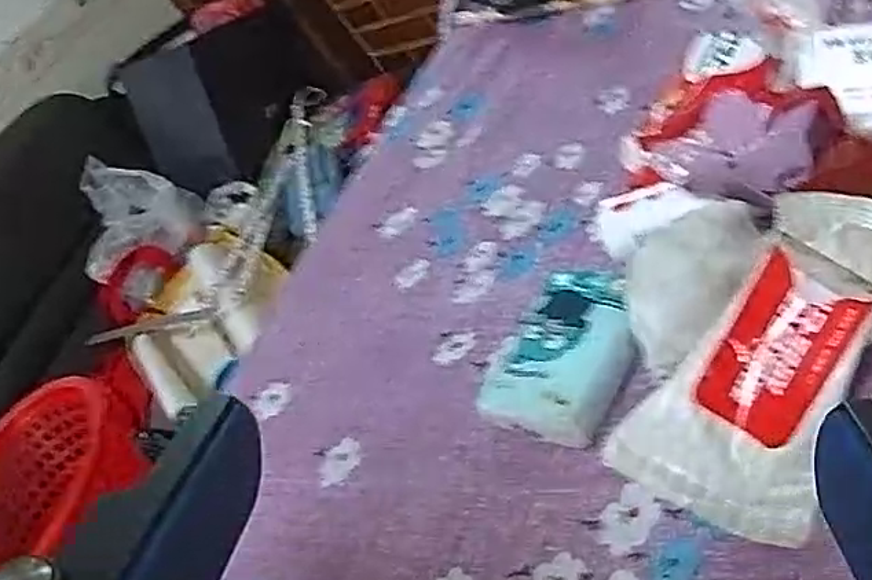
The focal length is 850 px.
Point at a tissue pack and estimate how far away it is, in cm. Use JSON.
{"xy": [561, 355], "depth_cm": 32.4}
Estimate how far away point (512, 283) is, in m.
0.410
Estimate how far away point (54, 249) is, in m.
1.268
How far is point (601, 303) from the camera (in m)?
0.335
